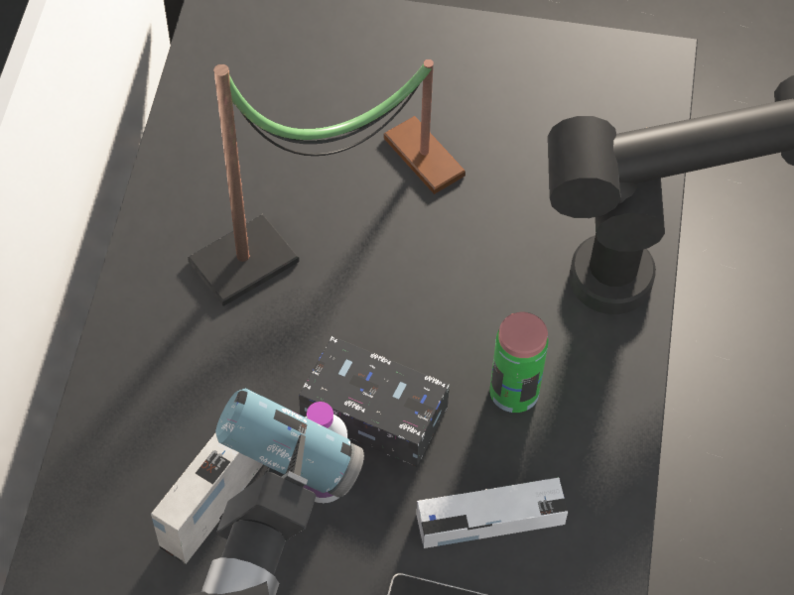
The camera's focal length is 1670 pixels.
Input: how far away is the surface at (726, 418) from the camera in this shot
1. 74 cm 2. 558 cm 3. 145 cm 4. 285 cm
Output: 4
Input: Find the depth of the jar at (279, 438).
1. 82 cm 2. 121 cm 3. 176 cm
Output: 3
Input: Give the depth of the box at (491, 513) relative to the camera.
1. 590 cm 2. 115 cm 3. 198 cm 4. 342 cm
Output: 3
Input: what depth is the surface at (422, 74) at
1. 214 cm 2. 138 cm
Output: 1
